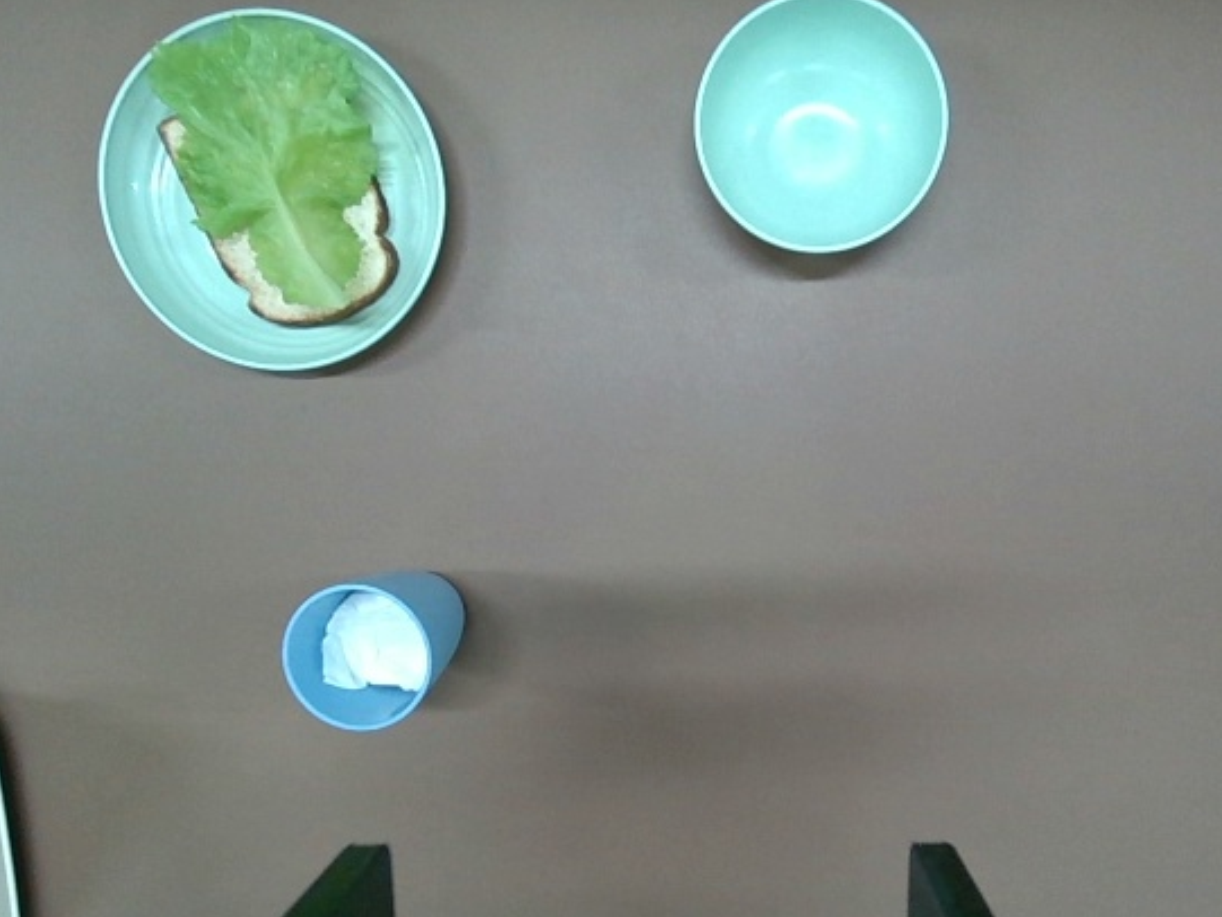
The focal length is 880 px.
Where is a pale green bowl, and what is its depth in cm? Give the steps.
Location: (821, 120)
Edge pixels: (694, 120), (947, 120)
Apparent size = 947 - 694 = 253 px
Physical size ≈ 13.7 cm
Depth = focal length × physical size / apparent size = 880 × 13.7 / 253 = 47.7 cm
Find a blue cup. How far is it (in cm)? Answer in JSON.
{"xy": [428, 599], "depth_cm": 49.7}
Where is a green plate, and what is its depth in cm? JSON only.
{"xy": [168, 260], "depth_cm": 51.8}
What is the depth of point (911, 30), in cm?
46.4
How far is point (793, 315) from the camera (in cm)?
53.3
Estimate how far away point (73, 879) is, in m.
0.590
